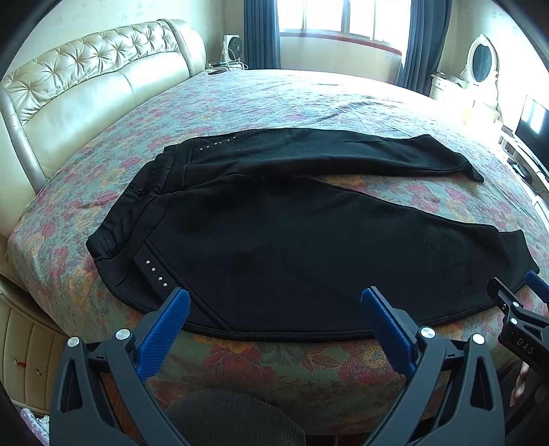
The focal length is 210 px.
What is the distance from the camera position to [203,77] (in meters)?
1.090

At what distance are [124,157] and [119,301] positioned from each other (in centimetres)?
42.3

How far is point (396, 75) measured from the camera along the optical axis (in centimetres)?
210.3

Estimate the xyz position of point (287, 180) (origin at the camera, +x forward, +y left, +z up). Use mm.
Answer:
(317, -16, 76)

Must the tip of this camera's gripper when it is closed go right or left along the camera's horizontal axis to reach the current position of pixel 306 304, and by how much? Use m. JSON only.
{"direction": "right", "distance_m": 0.030}

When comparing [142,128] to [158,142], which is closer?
[158,142]

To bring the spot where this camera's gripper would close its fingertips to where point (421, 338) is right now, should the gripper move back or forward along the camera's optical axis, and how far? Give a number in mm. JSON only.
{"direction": "back", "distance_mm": 72}

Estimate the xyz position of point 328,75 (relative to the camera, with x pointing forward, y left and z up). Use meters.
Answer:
(1.086, -0.346, 1.020)

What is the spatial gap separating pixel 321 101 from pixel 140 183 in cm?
64.0

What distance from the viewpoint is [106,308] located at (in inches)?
7.42

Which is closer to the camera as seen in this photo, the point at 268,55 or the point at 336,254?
the point at 336,254

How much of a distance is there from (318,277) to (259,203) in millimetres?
128

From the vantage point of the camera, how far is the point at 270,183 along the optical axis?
1.017ft

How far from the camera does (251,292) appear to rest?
0.682 ft

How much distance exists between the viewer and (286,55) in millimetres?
2177

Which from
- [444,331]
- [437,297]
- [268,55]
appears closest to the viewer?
[444,331]

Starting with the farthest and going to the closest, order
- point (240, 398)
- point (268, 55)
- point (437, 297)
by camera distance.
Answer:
point (268, 55), point (437, 297), point (240, 398)

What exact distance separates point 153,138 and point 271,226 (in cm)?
48.0

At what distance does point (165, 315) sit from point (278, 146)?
37.7 cm

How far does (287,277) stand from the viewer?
8.67 inches

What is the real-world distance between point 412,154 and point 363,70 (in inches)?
114.32

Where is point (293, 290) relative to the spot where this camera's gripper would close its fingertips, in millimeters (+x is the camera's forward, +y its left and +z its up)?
(80, -18, -28)

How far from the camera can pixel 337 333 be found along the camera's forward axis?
182mm

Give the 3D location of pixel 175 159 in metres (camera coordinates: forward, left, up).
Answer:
(0.368, 0.201, 0.140)

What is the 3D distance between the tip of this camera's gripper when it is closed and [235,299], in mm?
89

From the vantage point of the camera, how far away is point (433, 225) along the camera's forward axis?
0.267 m

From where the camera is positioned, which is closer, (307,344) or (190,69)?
(307,344)
